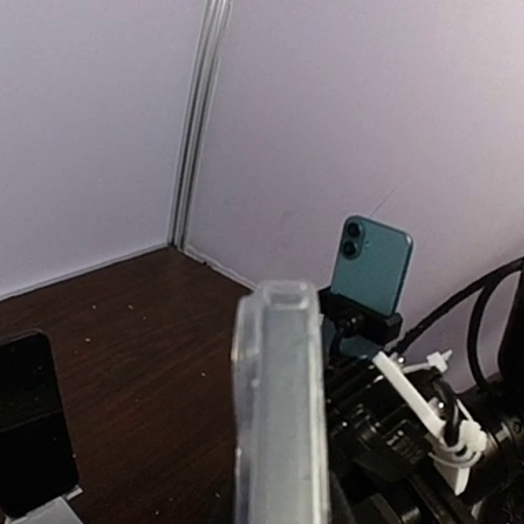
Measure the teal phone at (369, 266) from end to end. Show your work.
True size ≈ 7.8 cm
Opposite edges: (360, 303), (381, 224)
Size in pixels = √((381 − 360)² + (303 − 224)²) = 82 px
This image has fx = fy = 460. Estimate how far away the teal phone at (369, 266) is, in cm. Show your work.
Distance = focal length × true size ÷ size in pixels = 460 × 7.8 ÷ 82 = 43.8 cm
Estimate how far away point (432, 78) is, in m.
0.65
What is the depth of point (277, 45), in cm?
78.1
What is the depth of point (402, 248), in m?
0.39
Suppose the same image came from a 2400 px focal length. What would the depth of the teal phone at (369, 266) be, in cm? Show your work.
Distance = focal length × true size ÷ size in pixels = 2400 × 7.8 ÷ 82 = 228.3 cm
